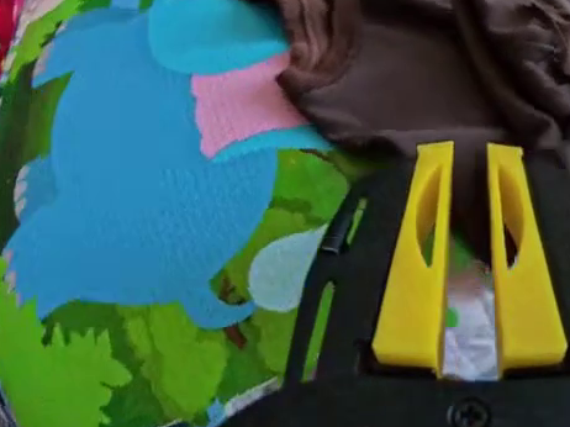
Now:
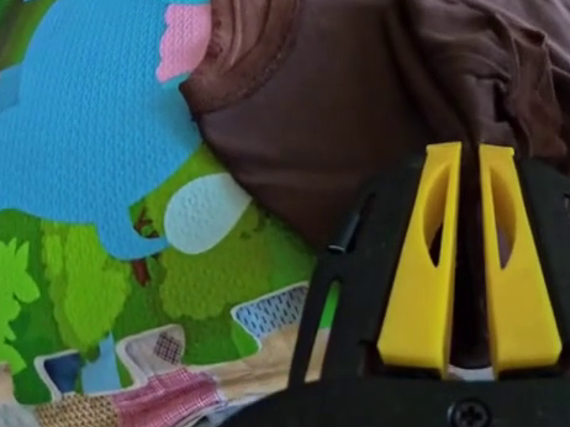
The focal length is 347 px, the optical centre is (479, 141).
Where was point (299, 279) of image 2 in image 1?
hidden
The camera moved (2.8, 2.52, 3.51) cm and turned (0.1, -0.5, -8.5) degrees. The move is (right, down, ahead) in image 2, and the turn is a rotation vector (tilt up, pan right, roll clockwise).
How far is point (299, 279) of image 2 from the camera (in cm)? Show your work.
Same point in image 1: hidden, so can't triangulate
Estimated depth ~ 18.0 cm
